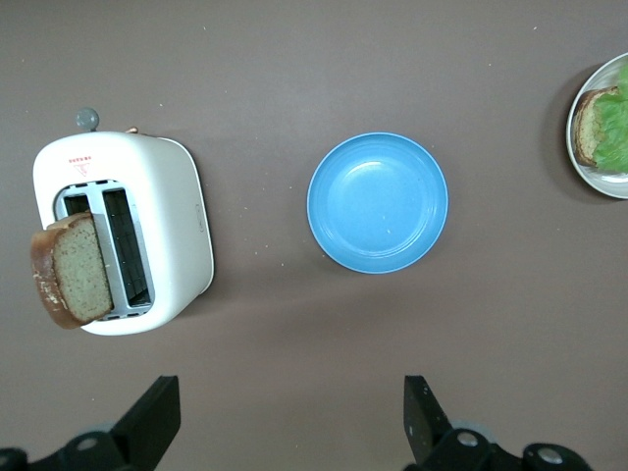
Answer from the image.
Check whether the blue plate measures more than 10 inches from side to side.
no
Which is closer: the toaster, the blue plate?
toaster
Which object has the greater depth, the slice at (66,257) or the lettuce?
lettuce
